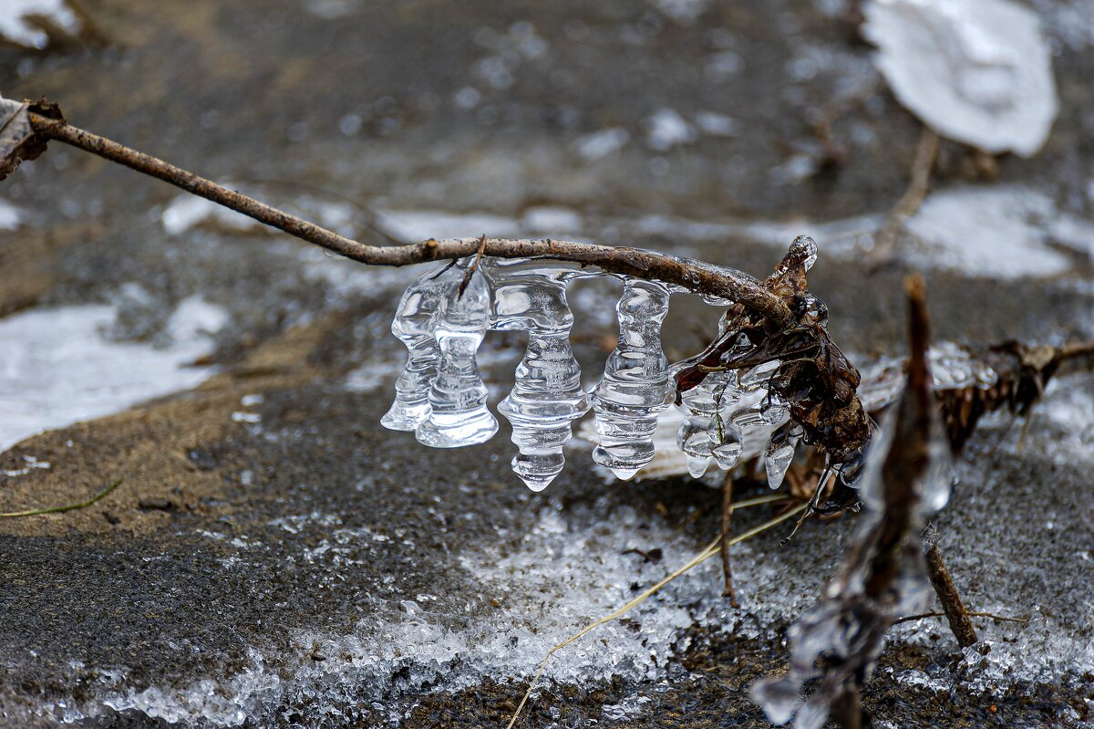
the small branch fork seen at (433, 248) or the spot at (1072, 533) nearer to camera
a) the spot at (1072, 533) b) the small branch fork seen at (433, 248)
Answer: b
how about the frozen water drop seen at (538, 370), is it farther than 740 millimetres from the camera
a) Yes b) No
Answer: b
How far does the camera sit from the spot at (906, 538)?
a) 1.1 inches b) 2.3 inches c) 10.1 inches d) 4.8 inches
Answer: c
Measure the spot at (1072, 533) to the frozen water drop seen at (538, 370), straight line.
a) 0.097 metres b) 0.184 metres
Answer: b
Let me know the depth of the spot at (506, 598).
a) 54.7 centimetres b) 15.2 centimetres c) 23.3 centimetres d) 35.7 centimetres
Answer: d
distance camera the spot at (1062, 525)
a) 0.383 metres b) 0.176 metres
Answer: a
